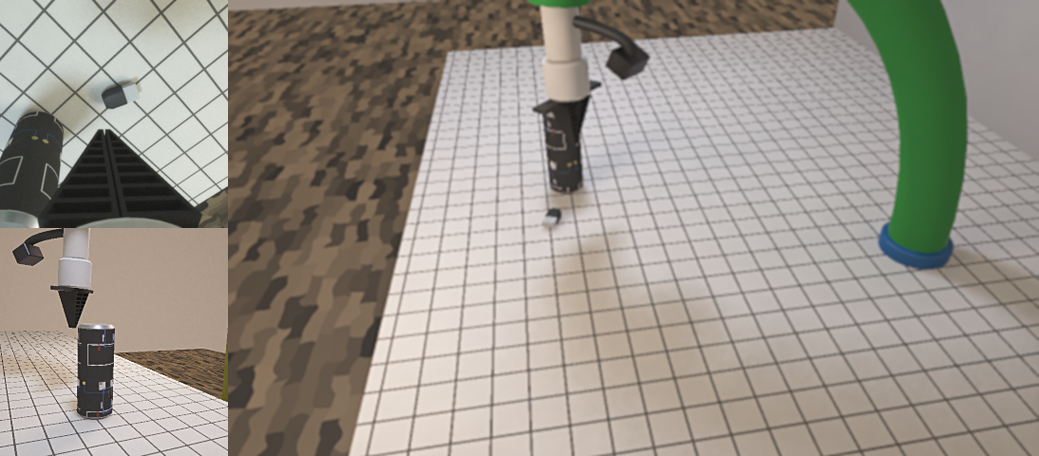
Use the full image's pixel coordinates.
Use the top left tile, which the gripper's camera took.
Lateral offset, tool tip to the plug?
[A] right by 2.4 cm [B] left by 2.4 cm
A
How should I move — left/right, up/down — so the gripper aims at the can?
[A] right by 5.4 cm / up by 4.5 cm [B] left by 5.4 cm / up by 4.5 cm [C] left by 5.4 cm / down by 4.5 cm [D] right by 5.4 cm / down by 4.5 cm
C
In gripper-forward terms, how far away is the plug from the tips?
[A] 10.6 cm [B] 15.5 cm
A
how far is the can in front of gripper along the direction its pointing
1.9 cm
